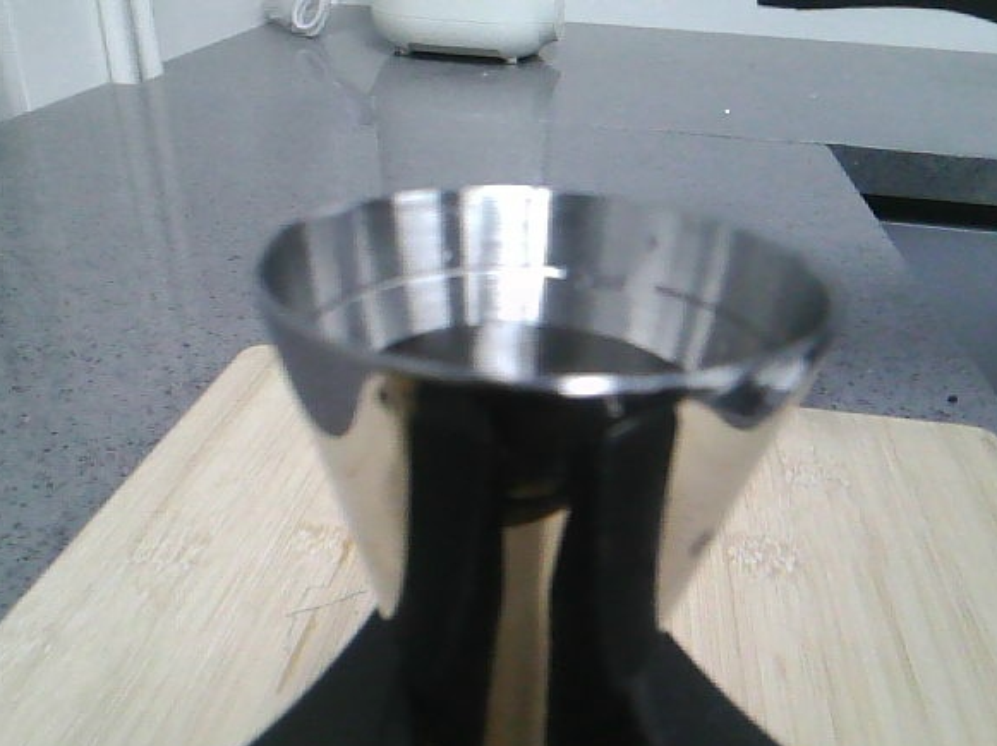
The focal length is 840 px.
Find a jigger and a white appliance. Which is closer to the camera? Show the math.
Jigger: at (467, 402), depth ≈ 5.5 cm
White appliance: at (508, 30), depth ≈ 89.2 cm
Comparison: 5.5 < 89.2
Closer: jigger
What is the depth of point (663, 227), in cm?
10.9
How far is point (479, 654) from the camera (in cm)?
7.2
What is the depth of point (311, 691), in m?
0.073
